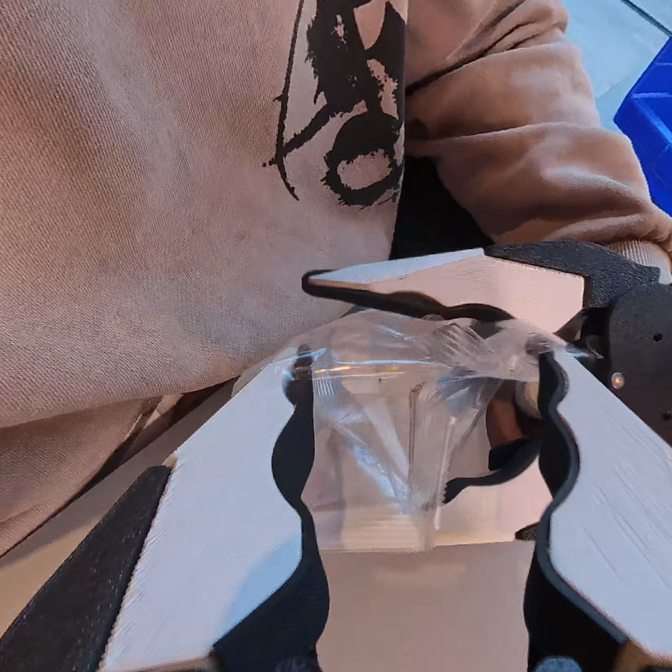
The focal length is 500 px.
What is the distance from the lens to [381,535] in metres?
0.154

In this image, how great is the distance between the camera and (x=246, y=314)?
25.0 centimetres

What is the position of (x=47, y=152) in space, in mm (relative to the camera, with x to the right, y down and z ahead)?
(-78, -50, 170)

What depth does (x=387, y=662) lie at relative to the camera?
21.1 cm

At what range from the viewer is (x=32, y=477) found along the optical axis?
0.207 metres

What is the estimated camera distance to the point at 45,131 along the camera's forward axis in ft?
0.550

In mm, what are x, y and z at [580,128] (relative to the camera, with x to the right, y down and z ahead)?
(140, -115, 276)

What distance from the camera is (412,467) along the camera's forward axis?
140mm

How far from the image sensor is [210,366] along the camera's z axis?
237mm

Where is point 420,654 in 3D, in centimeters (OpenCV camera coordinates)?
(4.0, 14.9, 21.3)

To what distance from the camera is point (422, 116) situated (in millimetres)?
330

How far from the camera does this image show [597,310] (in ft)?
0.598
